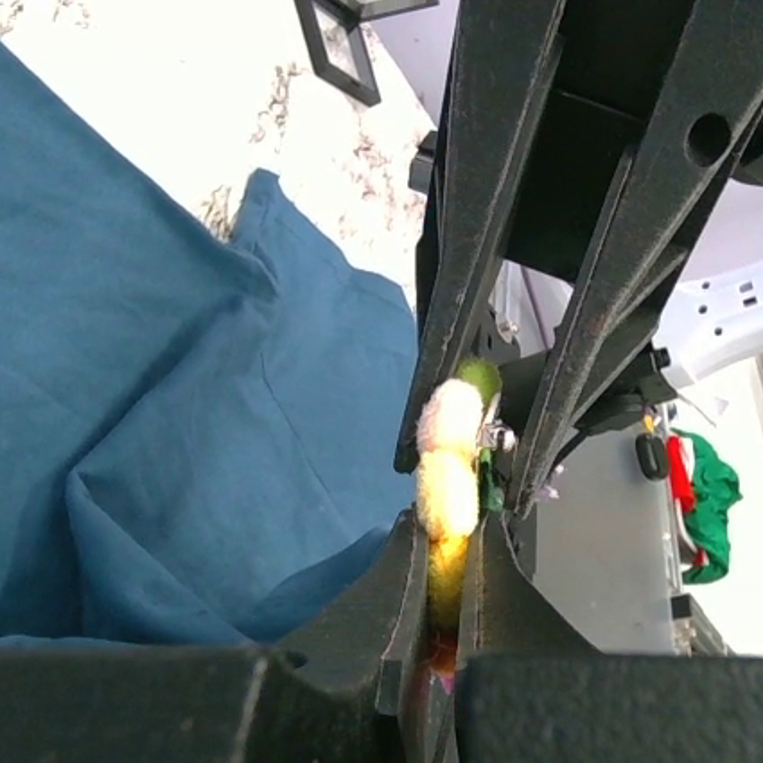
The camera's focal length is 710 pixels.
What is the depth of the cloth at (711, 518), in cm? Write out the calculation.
Real size: about 25.0 cm
Opposite edges: (708, 442), (714, 580)
Apparent size = sqrt((714 - 708)^2 + (580 - 442)^2) = 138 px
Depth = focal length * real size / apparent size = 710 * 25.0 / 138 = 128.6 cm
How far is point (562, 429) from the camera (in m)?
0.146
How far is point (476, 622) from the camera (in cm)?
8.8
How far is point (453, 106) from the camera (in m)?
0.136
